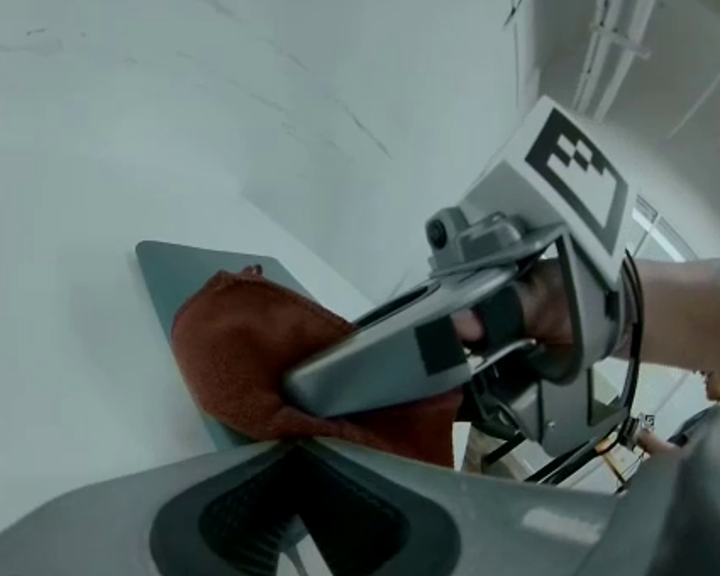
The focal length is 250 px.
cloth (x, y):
(246, 360)
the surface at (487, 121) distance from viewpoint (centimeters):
142
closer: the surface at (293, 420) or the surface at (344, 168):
surface at (293, 420)
